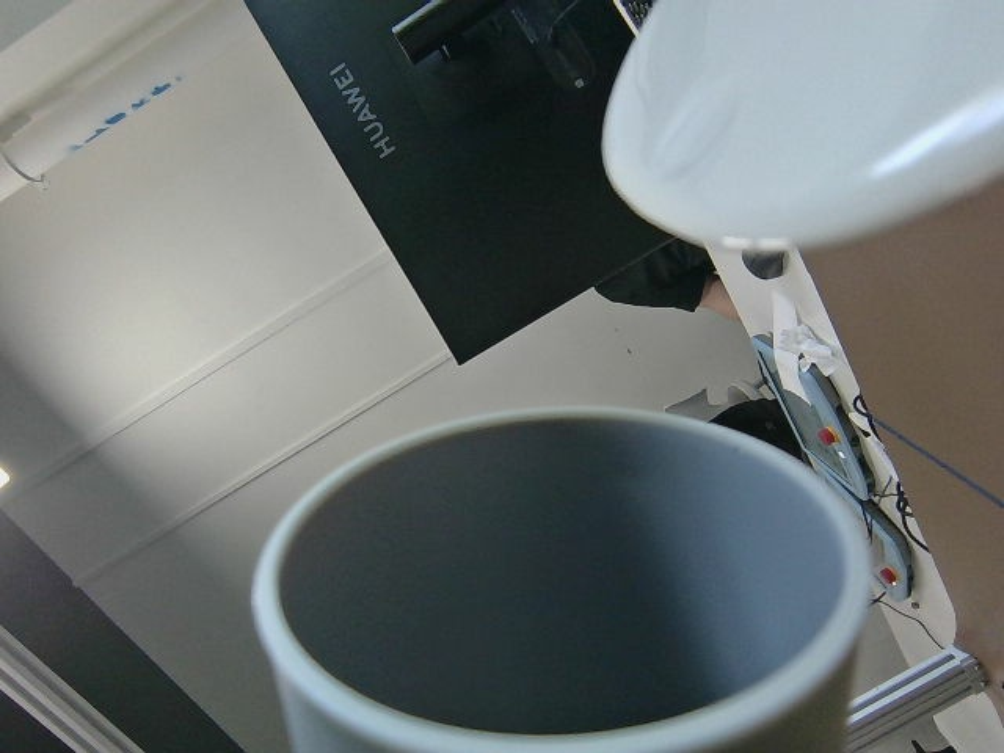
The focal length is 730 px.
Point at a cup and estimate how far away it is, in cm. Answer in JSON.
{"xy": [570, 579], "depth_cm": 14.1}
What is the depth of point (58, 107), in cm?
198.1
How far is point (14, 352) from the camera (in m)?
2.70
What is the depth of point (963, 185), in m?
0.09
